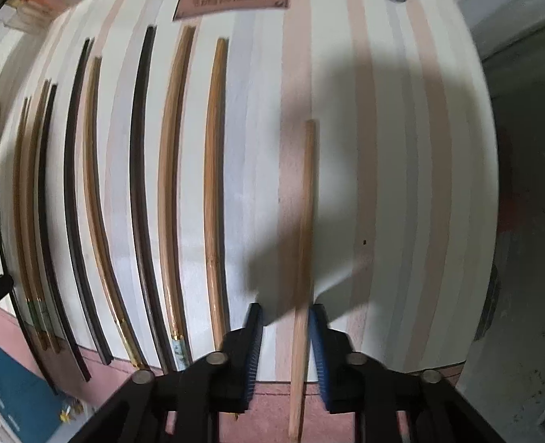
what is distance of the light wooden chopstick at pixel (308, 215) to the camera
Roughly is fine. 132 mm
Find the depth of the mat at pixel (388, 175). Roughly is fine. 130 mm
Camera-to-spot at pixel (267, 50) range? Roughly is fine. 126 mm
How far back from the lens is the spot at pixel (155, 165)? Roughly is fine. 136 mm
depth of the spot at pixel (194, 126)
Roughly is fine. 134 mm
